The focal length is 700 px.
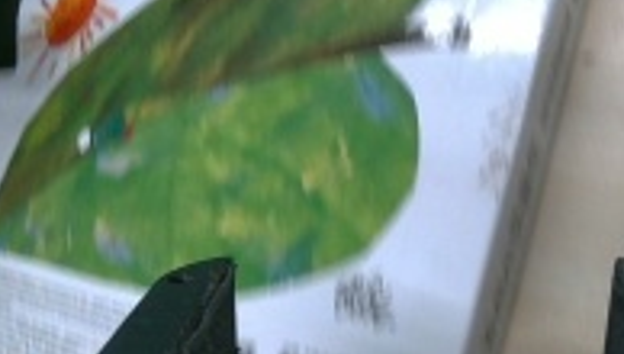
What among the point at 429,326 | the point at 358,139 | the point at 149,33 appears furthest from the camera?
the point at 149,33

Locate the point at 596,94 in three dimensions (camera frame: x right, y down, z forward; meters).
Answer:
(0.054, -0.015, 0.132)

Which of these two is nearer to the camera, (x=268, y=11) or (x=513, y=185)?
(x=513, y=185)

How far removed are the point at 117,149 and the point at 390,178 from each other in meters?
0.08

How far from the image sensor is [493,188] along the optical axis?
12.3cm

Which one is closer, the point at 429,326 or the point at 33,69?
the point at 429,326

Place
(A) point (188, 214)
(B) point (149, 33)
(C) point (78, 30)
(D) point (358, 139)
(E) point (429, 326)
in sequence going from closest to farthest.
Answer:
(E) point (429, 326) → (D) point (358, 139) → (A) point (188, 214) → (B) point (149, 33) → (C) point (78, 30)

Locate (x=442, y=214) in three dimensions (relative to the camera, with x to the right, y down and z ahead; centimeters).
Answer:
(2.4, 0.7, 12.6)

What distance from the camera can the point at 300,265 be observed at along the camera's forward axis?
0.455 feet

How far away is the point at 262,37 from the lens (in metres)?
0.17

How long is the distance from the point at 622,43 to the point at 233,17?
0.09 meters

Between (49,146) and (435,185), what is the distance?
0.12 meters

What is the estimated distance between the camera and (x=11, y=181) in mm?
209

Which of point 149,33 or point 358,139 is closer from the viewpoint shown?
point 358,139

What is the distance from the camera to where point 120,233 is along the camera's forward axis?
0.17 metres

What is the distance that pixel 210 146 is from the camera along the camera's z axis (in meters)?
0.17

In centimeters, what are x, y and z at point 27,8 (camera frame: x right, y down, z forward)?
(-9.1, -5.3, 23.8)

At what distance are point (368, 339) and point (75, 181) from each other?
0.10 metres

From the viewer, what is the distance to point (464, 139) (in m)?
0.13

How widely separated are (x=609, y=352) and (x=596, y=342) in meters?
0.03

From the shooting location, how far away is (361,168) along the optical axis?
0.455ft

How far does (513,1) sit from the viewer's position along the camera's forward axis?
0.437ft
